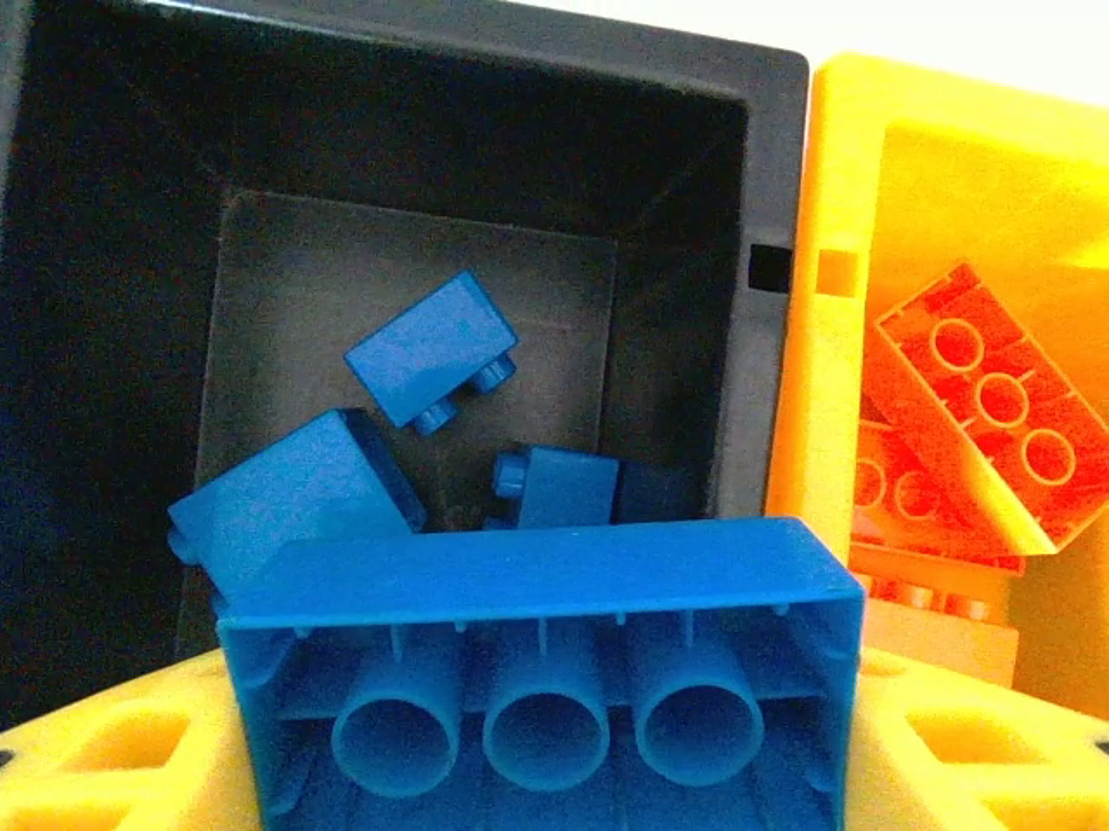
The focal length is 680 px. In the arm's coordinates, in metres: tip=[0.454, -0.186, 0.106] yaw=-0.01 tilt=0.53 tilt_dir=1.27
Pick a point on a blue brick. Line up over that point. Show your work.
Blue brick: pixel (546, 676)
Spot straight below the gripper: (550, 674)
Offset right in the image ≈ -0.005 m
Offset up in the image ≈ 0.009 m
Image right, in the arm's axes = (cos(yaw), sin(yaw)) = (cos(-0.01), sin(-0.01)) = (1.000, -0.010)
Image up, in the arm's axes = (-sin(yaw), cos(yaw)) = (0.010, 1.000)
Move = offset right × image right + offset up × image up = -0.005 × (1.000, -0.010) + 0.009 × (0.010, 1.000) = (-0.005, 0.009) m
Target = tip + move = (0.454, -0.186) + (-0.005, 0.009) = (0.449, -0.177) m
Distance to move = √((-0.005)² + 0.009²) = 0.010 m
Lined up already (within 0.02 m)? 0.010 < 0.02, so yes
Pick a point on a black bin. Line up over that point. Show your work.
Black bin: pixel (763, 175)
Spot straight below the gripper: (550, 674)
Offset right in the image ≈ 0.033 m
Offset up in the image ≈ 0.072 m
Image right, in the arm's axes = (cos(yaw), sin(yaw)) = (cos(-0.01), sin(-0.01)) = (1.000, -0.010)
Image up, in the arm's axes = (-sin(yaw), cos(yaw)) = (0.010, 1.000)
Move = offset right × image right + offset up × image up = 0.033 × (1.000, -0.010) + 0.072 × (0.010, 1.000) = (0.034, 0.072) m
Target = tip + move = (0.454, -0.186) + (0.034, 0.072) = (0.488, -0.114) m
Distance to move = √(0.034² + 0.072²) = 0.080 m
Lined up already (within 0.02 m)? 0.080 ≥ 0.02, so no
